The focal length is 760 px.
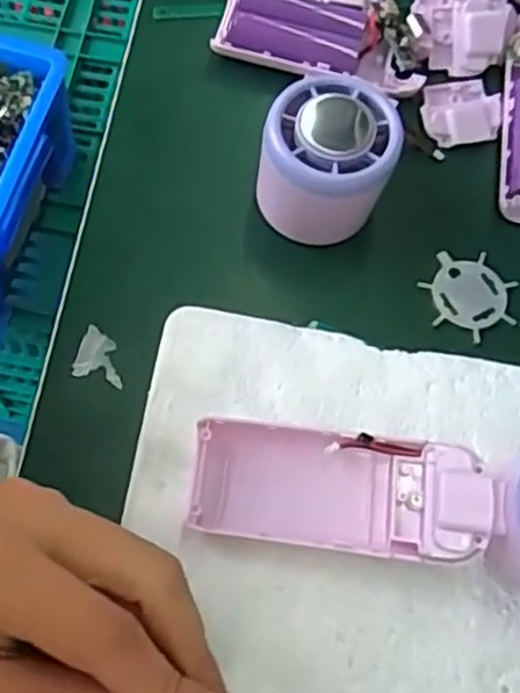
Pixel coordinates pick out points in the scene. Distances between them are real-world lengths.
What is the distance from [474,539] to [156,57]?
281 millimetres

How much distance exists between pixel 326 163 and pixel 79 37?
60.3cm

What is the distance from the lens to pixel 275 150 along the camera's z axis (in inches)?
12.30

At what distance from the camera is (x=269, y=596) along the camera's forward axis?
289 millimetres

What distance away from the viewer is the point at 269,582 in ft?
0.954

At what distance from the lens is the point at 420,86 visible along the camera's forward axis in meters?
0.379

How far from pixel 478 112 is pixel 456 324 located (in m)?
0.112

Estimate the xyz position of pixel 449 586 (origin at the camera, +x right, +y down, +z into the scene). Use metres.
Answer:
(0.069, 0.089, 0.299)

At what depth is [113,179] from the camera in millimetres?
408

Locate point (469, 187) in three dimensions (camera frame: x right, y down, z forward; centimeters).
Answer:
(9.8, -7.6, 37.1)

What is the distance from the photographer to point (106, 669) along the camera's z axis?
0.214 metres

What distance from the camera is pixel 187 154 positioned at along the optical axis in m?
0.406

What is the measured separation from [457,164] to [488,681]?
0.227 metres

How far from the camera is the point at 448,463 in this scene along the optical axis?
11.08 inches

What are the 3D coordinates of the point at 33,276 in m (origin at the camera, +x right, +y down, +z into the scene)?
(-0.218, -0.067, 0.708)

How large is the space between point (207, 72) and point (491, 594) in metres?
0.280

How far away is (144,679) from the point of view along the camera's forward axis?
217mm
